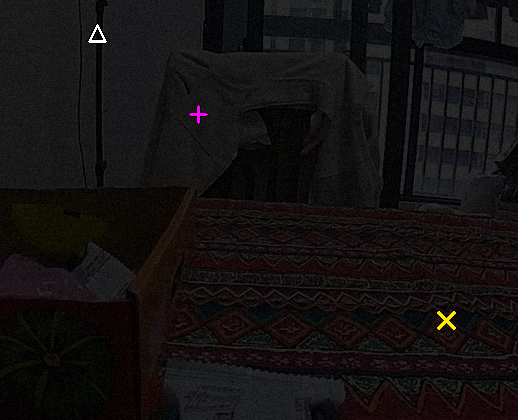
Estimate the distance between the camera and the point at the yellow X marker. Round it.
35cm.

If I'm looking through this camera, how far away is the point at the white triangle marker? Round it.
165cm.

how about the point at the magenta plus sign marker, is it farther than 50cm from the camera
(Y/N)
Y.

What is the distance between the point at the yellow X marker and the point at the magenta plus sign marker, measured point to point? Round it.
92cm.

